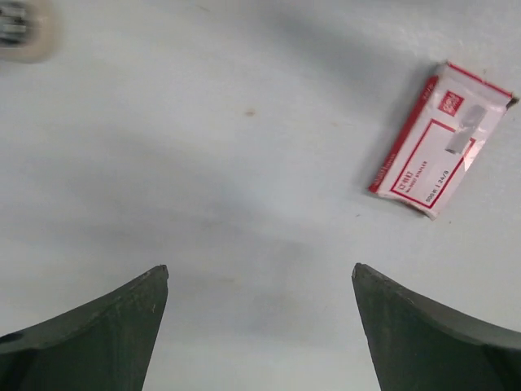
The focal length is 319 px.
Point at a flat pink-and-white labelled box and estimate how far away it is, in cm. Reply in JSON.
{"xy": [444, 138], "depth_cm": 17.1}
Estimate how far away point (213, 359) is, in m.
0.234
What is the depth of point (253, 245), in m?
0.204
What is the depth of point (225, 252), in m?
0.207
